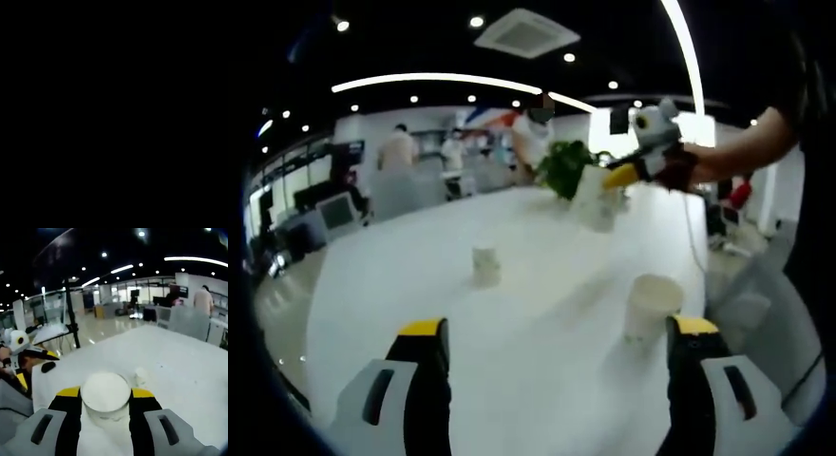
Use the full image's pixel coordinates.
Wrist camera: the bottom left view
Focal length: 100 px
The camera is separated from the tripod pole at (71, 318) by 72.6 centimeters.
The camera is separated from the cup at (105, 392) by 9.2 centimeters.
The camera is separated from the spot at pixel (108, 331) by 366.3 centimeters.
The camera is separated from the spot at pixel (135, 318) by 512.1 centimeters.
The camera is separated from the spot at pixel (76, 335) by 79.7 centimeters.
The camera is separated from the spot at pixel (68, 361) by 55.1 centimeters.
